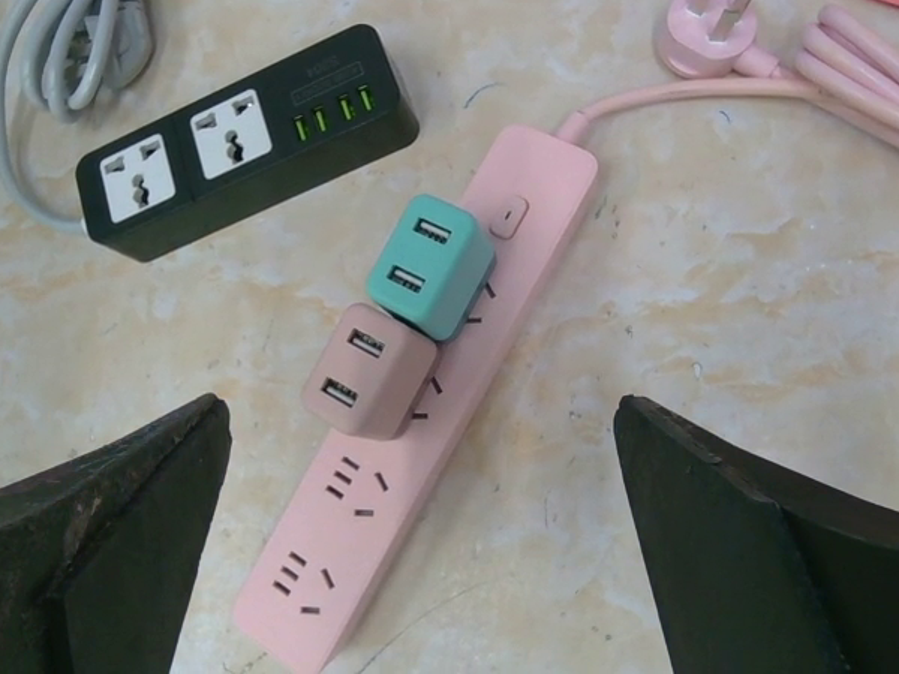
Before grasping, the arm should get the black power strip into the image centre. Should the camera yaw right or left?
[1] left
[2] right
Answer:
1
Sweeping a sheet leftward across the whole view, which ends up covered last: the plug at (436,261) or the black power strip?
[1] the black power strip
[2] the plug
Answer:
1
